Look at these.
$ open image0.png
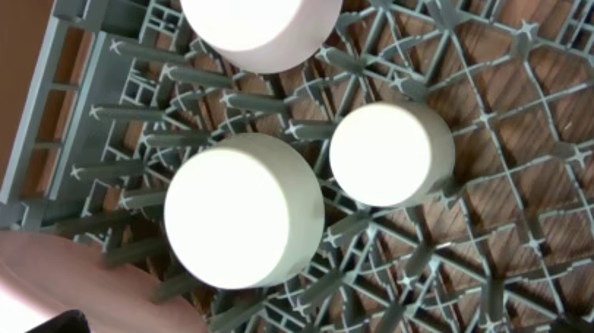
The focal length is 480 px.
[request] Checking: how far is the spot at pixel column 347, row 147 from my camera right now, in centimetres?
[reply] 26.8 cm
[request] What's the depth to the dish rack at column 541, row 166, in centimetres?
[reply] 32.5 cm
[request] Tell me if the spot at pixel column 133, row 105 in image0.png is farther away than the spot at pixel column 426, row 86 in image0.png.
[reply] yes
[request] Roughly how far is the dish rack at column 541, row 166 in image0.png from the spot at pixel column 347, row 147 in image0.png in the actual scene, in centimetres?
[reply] 15.5 cm
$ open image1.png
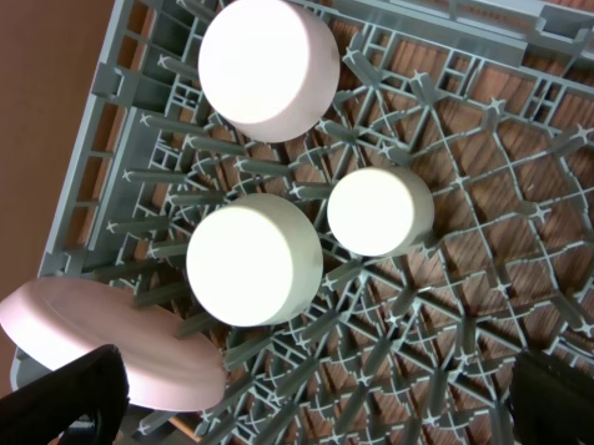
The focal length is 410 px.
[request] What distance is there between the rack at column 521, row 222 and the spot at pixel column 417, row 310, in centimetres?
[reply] 11.4 cm
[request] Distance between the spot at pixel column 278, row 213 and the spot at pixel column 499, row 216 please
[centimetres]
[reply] 18.2 cm
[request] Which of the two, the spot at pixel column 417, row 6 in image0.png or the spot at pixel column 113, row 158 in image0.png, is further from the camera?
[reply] the spot at pixel column 113, row 158 in image0.png
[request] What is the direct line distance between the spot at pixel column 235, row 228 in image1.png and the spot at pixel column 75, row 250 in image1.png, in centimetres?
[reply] 20.6 cm
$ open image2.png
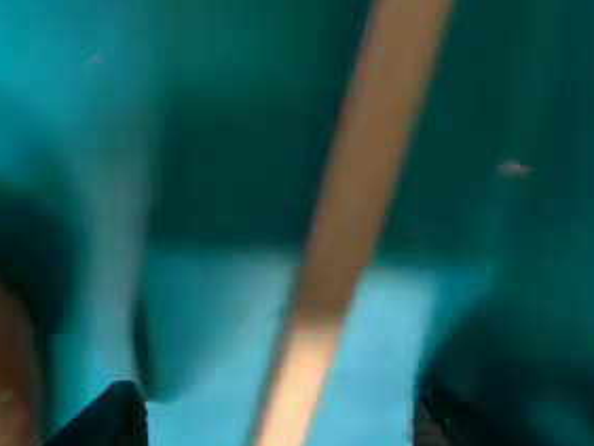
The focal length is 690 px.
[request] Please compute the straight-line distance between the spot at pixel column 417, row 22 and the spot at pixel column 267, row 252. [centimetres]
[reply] 3.3 cm
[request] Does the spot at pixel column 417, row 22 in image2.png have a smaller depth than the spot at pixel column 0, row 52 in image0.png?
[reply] yes
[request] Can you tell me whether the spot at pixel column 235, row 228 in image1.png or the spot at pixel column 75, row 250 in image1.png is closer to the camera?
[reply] the spot at pixel column 235, row 228 in image1.png
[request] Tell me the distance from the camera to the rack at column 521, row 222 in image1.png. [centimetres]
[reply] 32.0 cm
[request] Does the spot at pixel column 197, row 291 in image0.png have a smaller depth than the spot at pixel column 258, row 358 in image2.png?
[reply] no
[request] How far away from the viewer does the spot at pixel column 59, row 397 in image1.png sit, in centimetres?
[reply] 7.4 cm
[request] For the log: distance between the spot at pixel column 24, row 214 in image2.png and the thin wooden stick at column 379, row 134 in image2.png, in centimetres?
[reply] 4.6 cm
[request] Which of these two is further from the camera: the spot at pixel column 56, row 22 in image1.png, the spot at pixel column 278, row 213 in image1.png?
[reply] the spot at pixel column 56, row 22 in image1.png
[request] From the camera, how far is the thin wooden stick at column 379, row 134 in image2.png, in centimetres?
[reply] 7.5 cm
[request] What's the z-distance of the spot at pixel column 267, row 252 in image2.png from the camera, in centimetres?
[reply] 8.5 cm
